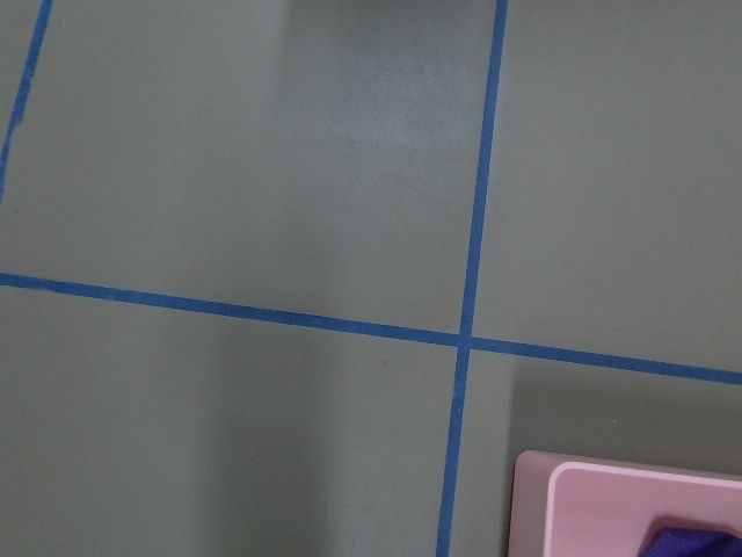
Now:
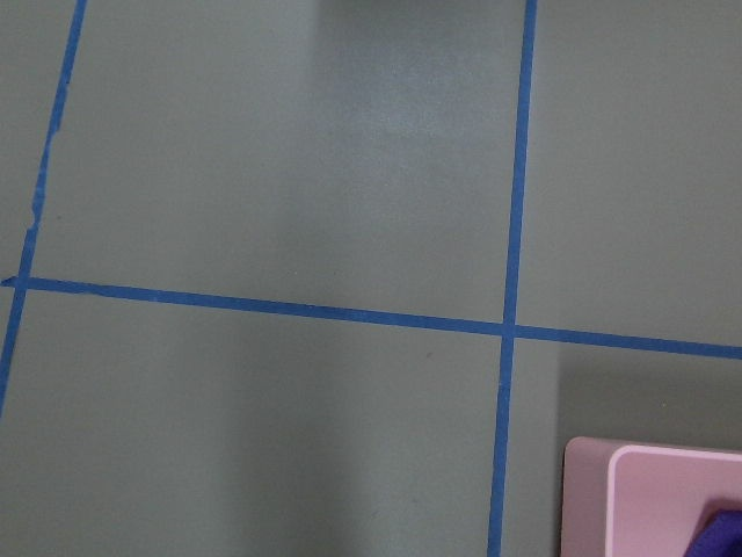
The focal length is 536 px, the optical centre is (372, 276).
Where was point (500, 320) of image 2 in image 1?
[456, 331]
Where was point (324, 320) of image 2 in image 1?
[280, 325]
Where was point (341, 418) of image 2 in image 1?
[294, 424]
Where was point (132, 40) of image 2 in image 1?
[100, 35]
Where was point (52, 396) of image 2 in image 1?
[1, 392]
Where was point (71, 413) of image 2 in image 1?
[19, 411]
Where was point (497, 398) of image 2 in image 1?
[451, 409]
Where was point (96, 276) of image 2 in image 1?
[52, 273]
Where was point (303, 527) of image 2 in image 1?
[250, 532]
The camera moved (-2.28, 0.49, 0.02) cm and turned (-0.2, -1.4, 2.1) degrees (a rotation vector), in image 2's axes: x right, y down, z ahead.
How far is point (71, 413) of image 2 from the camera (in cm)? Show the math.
Match in image 1: (19, 411)
Lens distortion: small
Without the rotation = (19, 411) rotated by (0.2, 1.4, -2.1) degrees = (43, 419)
Shift in x = 43 − 71 = -28 px
Pixels from centre = 43 − 372 = -329 px
Depth = (focal length × move right − pixels from centre × move ahead) ÷ shift = (536 × (-2.28) − (-329) × 0.02) ÷ (-28) = (-1222.08 − (-6.58)) ÷ (-28) = -1215.5 ÷ (-28) = 43.4 cm
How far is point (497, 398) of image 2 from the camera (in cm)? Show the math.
Match in image 1: (451, 409)
Lens distortion: small
Without the rotation = (451, 409) rotated by (0.2, 1.4, -2.1) degrees = (469, 404)
Shift in x = 469 − 497 = -28 px
Pixels from centre = 469 − 372 = 97 px
Depth = (focal length × move right − pixels from centre × move ahead) ÷ shift = (536 × (-2.28) − 97 × 0.02) ÷ (-28) = (-1222.08 − 1.94) ÷ (-28) = -1224.02 ÷ (-28) = 43.7 cm
